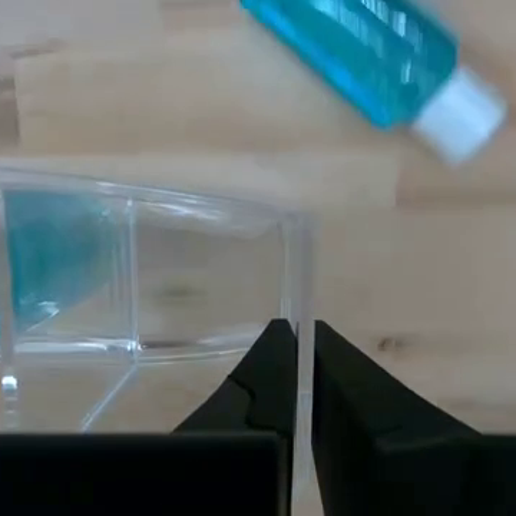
Looking at the white cap at (462, 115), how wide is it (cm)? A rough figure will do.
Answer: Maybe 2 centimeters.
Say the depth of the white cap at (462, 115). Measure in cm. A rough figure will do.
Answer: It's about 14 centimeters away.
